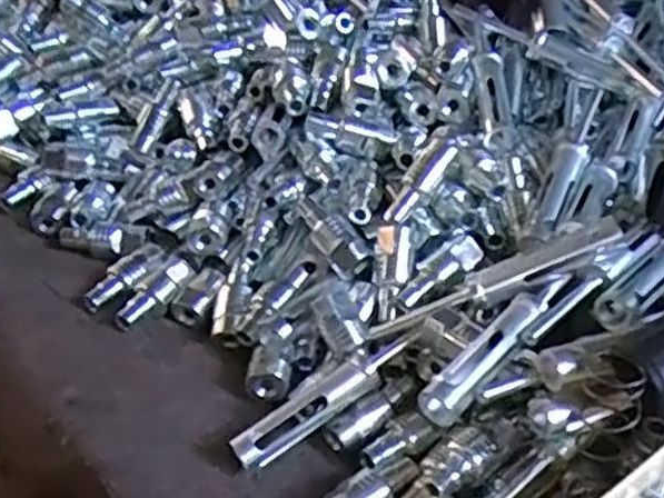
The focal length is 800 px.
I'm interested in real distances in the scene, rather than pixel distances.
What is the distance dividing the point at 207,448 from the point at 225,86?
245 millimetres

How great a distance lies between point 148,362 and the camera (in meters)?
0.435

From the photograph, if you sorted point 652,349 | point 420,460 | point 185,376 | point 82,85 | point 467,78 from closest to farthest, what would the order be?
point 652,349
point 420,460
point 185,376
point 467,78
point 82,85

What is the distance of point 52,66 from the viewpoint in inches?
22.40

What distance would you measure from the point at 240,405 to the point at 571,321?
6.58 inches

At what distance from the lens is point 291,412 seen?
386 mm

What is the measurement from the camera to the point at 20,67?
1.865 feet

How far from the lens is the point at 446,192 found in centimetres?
43.6

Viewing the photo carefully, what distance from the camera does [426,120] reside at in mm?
485

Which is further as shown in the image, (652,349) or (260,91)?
(260,91)

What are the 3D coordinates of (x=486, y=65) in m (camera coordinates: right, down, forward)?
(0.095, -0.113, 0.489)

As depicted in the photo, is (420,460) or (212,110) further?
(212,110)

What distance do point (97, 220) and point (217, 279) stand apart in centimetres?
9.6

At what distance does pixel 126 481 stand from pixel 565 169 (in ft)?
0.896

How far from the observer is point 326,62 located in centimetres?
50.4

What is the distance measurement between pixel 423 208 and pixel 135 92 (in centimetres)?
23.3

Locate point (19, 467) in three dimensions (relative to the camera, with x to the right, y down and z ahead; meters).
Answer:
(-0.395, 0.276, 1.028)

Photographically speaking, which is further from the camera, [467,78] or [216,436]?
[467,78]

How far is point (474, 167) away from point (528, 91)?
0.128m

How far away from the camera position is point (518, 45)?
20.49 inches

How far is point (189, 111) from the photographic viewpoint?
0.513 metres

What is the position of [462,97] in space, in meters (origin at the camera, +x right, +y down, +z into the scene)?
(0.077, -0.089, 0.469)

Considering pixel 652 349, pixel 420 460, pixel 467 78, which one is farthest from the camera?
pixel 467 78
